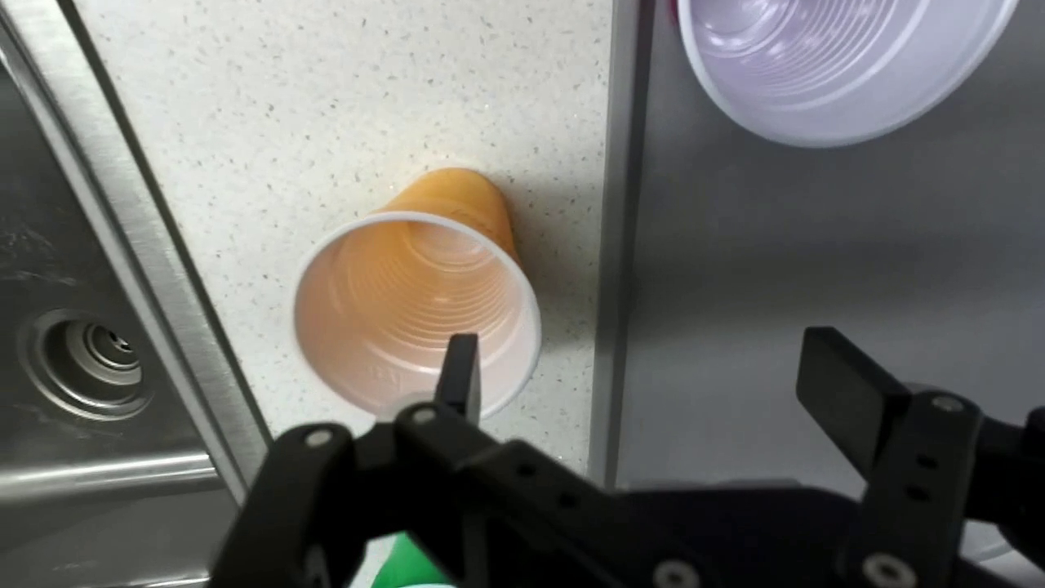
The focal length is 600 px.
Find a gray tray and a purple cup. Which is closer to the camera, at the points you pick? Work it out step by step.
Gray tray: at (735, 261), depth ~ 32.7 cm
Purple cup: at (841, 74), depth ~ 21.2 cm
Comparison: 21.2 < 32.7
Answer: purple cup
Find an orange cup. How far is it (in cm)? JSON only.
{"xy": [408, 295], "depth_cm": 29.6}
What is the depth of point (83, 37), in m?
0.28
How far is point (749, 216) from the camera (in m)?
0.32
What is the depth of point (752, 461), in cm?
38.9
